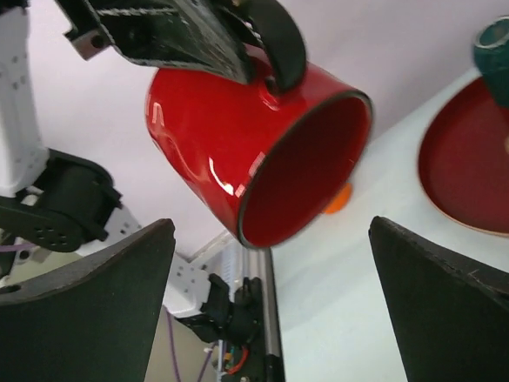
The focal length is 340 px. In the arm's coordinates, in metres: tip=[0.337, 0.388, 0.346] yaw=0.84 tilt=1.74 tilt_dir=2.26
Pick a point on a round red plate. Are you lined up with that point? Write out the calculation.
Round red plate: at (492, 191)
Spot straight below the gripper: (271, 223)
Error right in the image ≈ 0.100 m
Error up in the image ≈ 0.228 m
Image right, in the arm's axes = (cos(yaw), sin(yaw)) = (cos(0.84), sin(0.84)) = (0.667, 0.745)
Image up, in the arm's axes = (-sin(yaw), cos(yaw)) = (-0.745, 0.667)
Move = error right * image right + error up * image up = 0.100 * (0.667, 0.745) + 0.228 * (-0.745, 0.667) = (-0.103, 0.227) m
Goal = tip + move = (0.337, 0.388) + (-0.103, 0.227) = (0.234, 0.615) m
Distance to move = sqrt((-0.103)^2 + 0.227^2) = 0.249 m
Lined up (within 0.02 m)? 0.249 >= 0.02, so no
